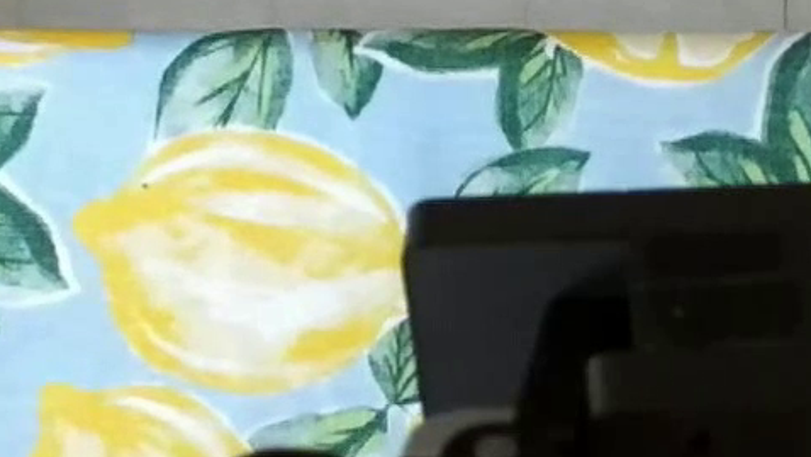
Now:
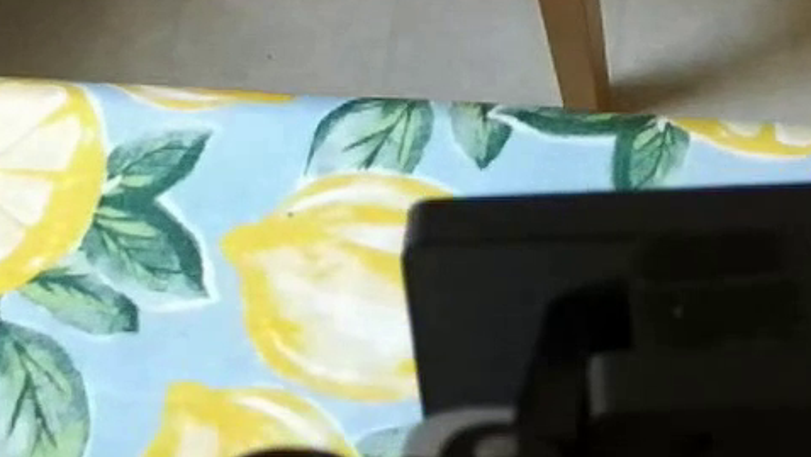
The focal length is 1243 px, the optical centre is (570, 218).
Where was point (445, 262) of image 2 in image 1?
moved
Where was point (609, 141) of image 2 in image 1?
[493, 75]
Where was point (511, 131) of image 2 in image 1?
[382, 69]
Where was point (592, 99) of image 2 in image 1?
out of view
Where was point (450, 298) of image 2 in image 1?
moved
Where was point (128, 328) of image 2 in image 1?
out of view
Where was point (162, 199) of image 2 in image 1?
out of view
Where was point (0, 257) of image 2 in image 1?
out of view
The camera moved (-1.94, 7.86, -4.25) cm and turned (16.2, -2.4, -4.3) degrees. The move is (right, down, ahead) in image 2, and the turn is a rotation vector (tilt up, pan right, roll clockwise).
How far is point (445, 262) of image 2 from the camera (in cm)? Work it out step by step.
In image 1: it moved, so can't triangulate
Depth by eye ~ 16.9 cm
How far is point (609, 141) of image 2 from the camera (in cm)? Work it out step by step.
In image 1: (493, 75)
Lens distortion: small
Corrected for the turn = (493, 75) rotated by (-16.2, 2.4, 4.3) degrees = (543, 425)
Parallax in y = 425 - 141 = 284 px
Pixels from centre = 425 - 218 = 207 px
Depth = (focal length * move down - pixels from centre * move ahead) / parallax = (1243 * 7.86 - 207 * (-4.25)) / 284 = (9769.98 - (-879.75)) / 284 = 10649.73 / 284 = 37.5 cm
